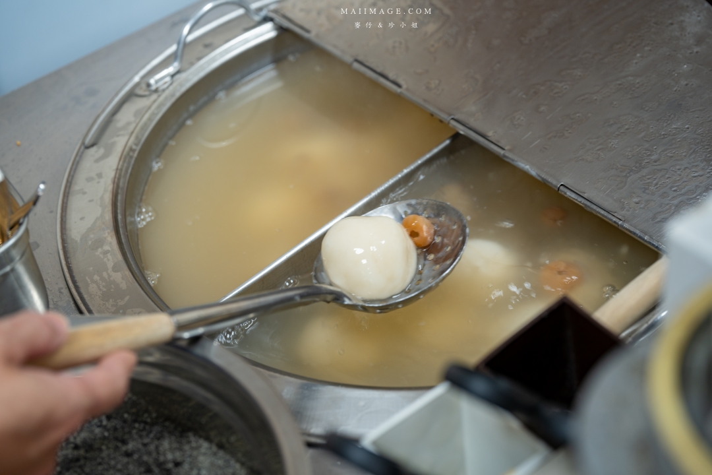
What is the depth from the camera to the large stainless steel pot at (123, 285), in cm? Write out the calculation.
Opposite edges: (223, 23), (359, 438)
Physical size across the line of sight ≈ 30.1 cm
Size in the image = √((359 − 223)² + (438 − 23)²) = 437 px
Focal length ≈ 1040 px
Distance = focal length × physical size / size in the image = 1040 × 30.1 / 437 = 71.6 cm
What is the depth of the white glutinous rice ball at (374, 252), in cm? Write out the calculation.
Opposite edges: (320, 256), (417, 256)
Physical size across the line of sight ≈ 6.1 cm
Size in the image = 417 − 320 = 97 px
Distance = focal length × physical size / size in the image = 1040 × 6.1 / 97 = 65.4 cm
